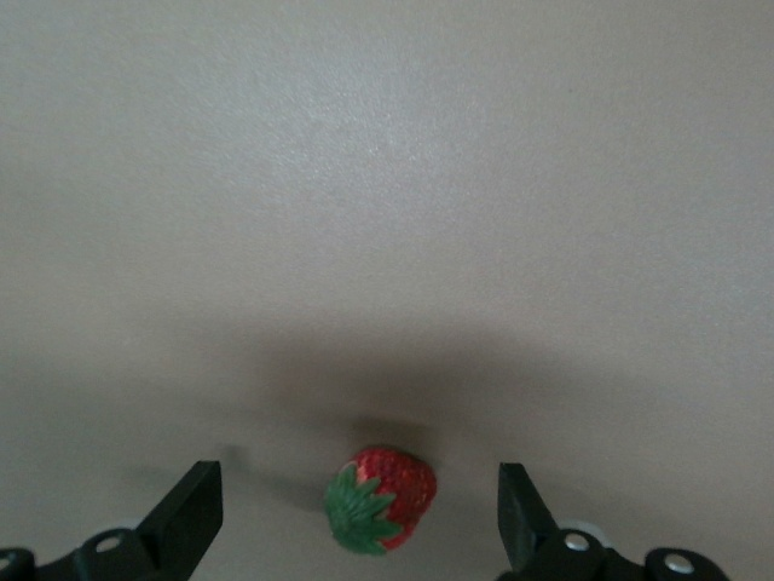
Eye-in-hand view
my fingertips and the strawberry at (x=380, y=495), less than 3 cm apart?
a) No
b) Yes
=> b) Yes
